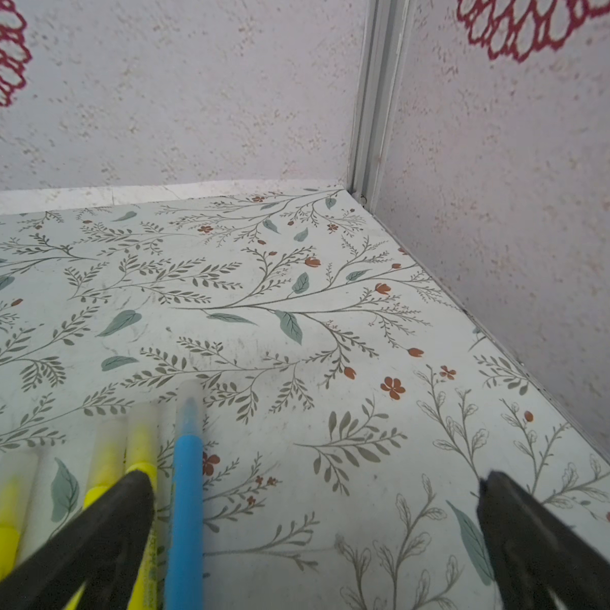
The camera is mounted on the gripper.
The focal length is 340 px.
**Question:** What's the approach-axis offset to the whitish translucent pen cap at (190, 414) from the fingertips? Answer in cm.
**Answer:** 9 centimetres.

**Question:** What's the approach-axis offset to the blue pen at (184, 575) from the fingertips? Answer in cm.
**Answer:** 2 centimetres.

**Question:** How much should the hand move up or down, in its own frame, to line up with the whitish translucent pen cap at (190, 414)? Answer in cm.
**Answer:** 6 centimetres down.

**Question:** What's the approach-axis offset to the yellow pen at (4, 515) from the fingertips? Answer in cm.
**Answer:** 4 centimetres.

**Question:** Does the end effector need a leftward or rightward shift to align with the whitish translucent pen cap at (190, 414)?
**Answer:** Left.

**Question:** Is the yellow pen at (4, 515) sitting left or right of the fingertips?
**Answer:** Left.

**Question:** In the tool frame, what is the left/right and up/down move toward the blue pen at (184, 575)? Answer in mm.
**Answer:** 57 millimetres left; 75 millimetres down.

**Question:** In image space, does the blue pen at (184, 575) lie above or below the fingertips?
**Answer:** Below.

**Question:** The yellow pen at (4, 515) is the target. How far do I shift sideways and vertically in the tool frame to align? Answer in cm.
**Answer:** 15 centimetres left; 7 centimetres down.

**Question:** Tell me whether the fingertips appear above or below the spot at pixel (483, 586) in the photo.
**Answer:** Above.

